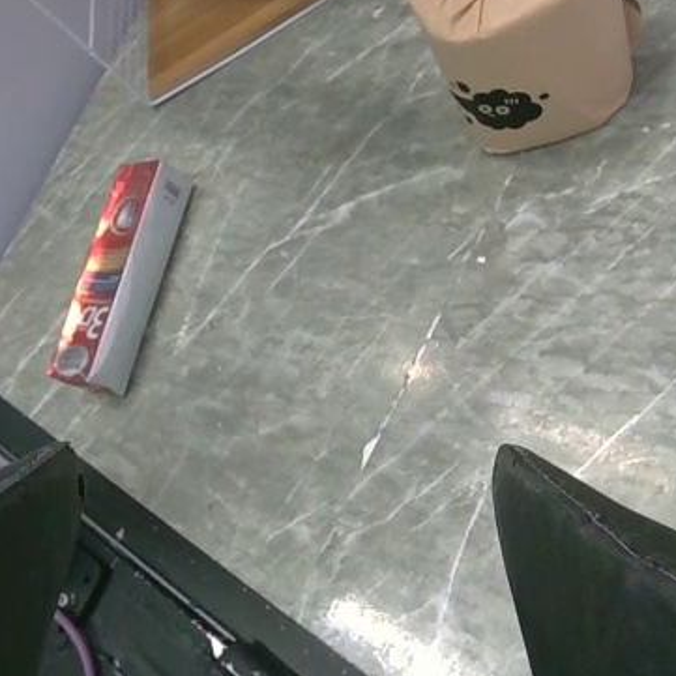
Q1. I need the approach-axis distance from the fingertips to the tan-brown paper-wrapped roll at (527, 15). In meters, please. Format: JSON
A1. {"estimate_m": 0.300}

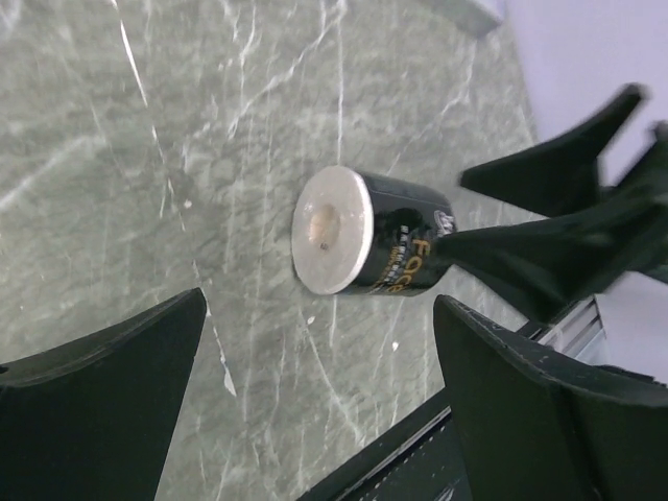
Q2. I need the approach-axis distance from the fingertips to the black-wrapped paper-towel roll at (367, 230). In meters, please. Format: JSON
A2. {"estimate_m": 0.110}

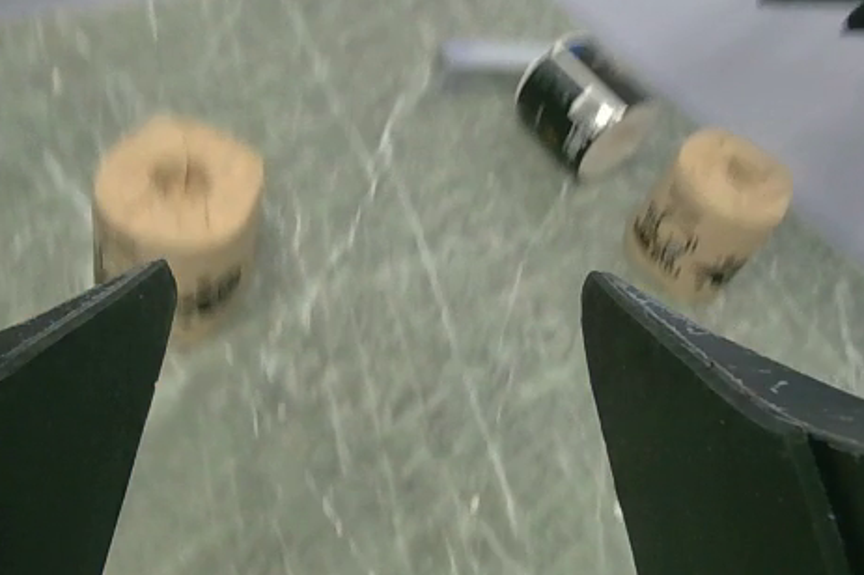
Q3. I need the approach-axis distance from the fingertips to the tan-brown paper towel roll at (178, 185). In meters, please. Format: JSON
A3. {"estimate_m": 0.214}

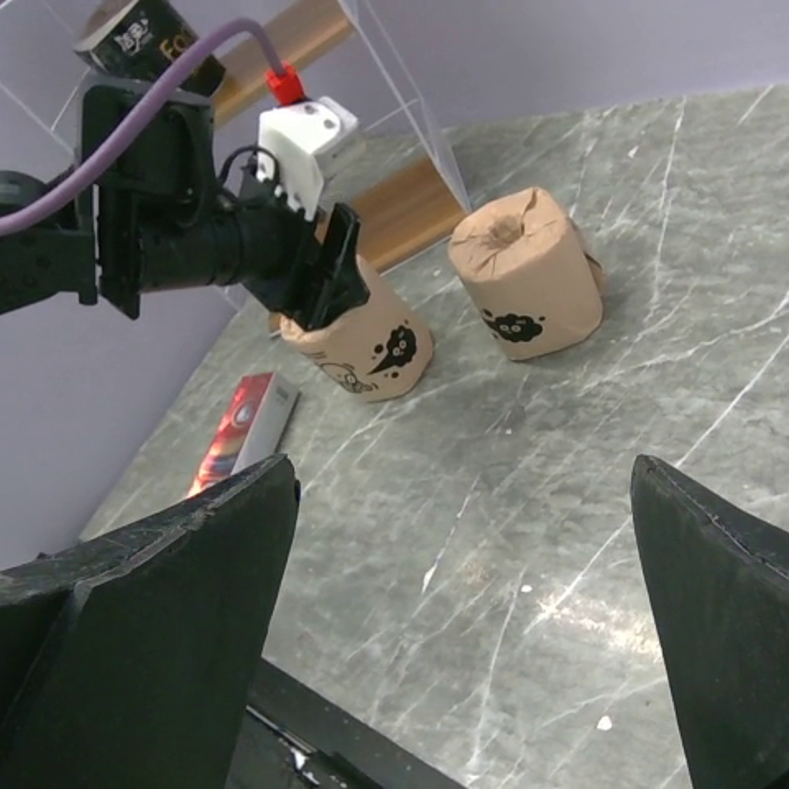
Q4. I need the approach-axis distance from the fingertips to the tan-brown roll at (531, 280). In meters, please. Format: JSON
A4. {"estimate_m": 0.322}

